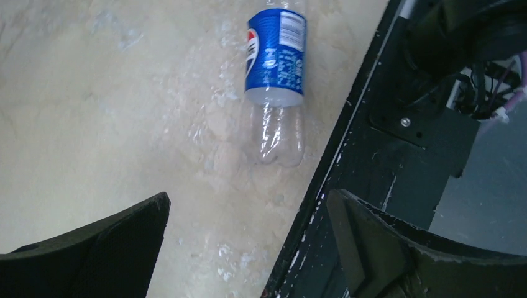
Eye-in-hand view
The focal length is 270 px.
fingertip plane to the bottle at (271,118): 96 mm.
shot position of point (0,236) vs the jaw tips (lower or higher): Lower.
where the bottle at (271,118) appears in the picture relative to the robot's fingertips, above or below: Above.
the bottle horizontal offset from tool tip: Right 12 mm.
